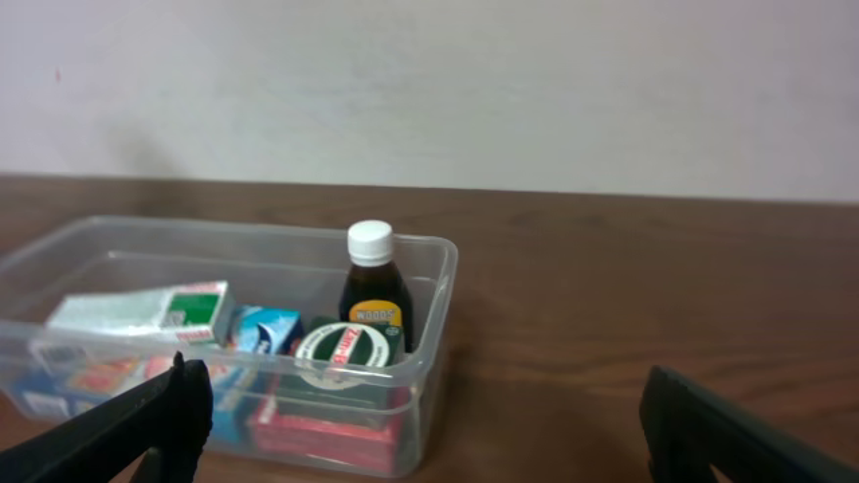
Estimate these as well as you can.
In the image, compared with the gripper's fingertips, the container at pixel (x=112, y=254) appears higher.
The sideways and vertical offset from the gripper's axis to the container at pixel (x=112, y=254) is 0.268 metres to the left and 0.092 metres down.
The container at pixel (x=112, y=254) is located 0.380 metres from the end effector's fingertips.
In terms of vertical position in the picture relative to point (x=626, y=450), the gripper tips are further up.
